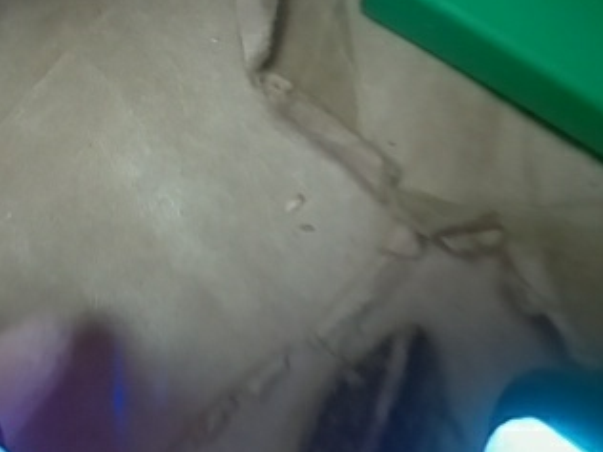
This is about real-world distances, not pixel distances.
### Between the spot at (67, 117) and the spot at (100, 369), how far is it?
43 mm

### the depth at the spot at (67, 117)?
104 mm

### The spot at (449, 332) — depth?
103 mm

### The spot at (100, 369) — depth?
101 mm

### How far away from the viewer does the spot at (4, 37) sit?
103 mm

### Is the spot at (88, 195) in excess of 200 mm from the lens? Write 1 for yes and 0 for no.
0

